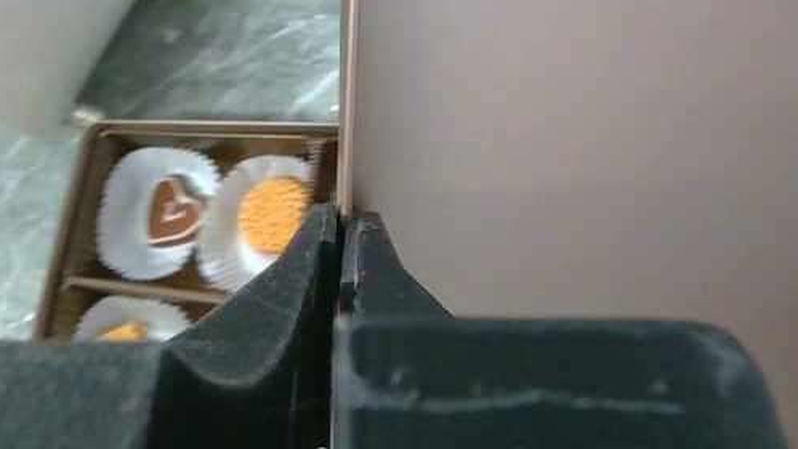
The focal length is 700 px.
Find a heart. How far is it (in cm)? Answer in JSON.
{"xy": [173, 209], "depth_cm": 45.1}
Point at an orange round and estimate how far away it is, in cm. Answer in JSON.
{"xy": [273, 206], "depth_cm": 42.8}
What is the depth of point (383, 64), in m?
0.166
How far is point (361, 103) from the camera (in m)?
0.169
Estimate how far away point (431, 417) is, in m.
0.031
